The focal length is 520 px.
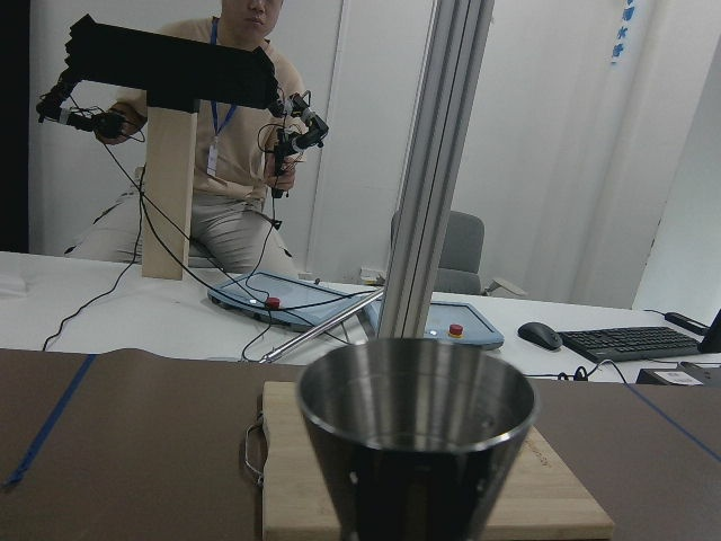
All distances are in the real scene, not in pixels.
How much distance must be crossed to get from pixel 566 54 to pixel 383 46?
960 mm

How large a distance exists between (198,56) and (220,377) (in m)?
0.776

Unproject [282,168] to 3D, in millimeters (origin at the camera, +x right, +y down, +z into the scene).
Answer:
(-204, -273, 1360)

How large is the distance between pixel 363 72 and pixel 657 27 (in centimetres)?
131.2

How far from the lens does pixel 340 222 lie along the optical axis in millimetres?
2706

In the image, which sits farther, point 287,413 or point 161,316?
point 161,316

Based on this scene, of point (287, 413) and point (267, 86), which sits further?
point (267, 86)

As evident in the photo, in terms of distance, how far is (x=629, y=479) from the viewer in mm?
599

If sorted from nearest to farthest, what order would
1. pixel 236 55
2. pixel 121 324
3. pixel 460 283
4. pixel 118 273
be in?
pixel 121 324 < pixel 236 55 < pixel 118 273 < pixel 460 283

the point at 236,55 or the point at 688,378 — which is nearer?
the point at 688,378

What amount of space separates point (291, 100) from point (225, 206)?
53.1 cm

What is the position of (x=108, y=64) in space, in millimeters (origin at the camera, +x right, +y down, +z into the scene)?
(-534, -442, 1106)

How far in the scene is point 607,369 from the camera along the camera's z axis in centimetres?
115.8

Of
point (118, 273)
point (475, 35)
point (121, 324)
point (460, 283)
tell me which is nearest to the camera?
point (475, 35)

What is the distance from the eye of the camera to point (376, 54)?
8.155ft

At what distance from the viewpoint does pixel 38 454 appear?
483 millimetres

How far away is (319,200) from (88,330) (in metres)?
1.785

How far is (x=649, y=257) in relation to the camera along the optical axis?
2.292m

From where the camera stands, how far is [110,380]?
0.618 metres

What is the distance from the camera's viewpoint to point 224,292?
1.156 metres

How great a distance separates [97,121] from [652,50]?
2.267 meters

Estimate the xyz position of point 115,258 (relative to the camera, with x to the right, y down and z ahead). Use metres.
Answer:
(-0.661, -0.040, 1.410)

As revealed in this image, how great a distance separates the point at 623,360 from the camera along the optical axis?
4.008 feet
